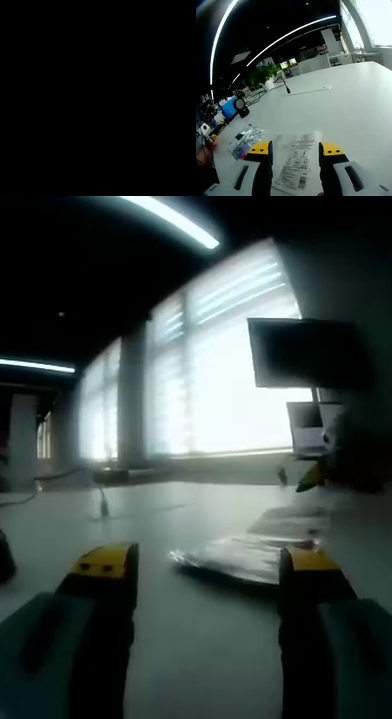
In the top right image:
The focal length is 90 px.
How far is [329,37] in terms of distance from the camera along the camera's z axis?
366.5 cm

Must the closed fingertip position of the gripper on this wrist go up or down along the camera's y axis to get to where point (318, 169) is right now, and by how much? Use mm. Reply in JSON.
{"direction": "down", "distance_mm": 66}

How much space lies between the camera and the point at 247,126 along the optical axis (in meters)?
0.348

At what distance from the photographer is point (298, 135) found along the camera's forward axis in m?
0.210

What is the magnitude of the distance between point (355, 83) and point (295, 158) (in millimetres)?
371

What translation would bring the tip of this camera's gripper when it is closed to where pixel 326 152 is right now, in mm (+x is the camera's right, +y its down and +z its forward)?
(14, -3, -53)

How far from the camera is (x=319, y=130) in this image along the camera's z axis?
19.5 centimetres

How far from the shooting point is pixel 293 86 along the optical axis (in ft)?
2.216

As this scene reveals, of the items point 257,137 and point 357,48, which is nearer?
point 257,137

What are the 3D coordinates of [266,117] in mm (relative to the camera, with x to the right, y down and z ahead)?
(-127, 89, 374)

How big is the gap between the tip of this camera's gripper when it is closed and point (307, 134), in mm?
82

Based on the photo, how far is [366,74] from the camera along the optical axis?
13.57 inches

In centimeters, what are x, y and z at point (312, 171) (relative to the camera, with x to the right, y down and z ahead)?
(3.0, 13.0, 10.9)

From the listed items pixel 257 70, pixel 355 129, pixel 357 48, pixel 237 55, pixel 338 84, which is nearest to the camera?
pixel 355 129

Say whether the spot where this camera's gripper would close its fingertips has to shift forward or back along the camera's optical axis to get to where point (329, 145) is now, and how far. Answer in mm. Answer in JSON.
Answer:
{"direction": "back", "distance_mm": 42}

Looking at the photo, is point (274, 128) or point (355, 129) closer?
point (355, 129)

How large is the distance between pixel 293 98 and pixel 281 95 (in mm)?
150

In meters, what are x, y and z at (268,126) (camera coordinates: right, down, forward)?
(-0.099, 0.106, 0.304)

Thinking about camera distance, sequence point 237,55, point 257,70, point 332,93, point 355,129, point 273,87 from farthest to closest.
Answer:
1. point 237,55
2. point 273,87
3. point 257,70
4. point 332,93
5. point 355,129

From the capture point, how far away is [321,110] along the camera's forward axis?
267 mm

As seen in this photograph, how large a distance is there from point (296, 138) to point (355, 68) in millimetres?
639

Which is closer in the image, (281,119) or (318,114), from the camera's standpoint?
(318,114)

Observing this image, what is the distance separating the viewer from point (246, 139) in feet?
0.793

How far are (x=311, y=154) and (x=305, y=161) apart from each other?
0.059ft

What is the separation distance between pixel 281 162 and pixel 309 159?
0.208ft

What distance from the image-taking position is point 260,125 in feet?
1.091

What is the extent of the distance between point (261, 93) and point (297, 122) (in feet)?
2.944
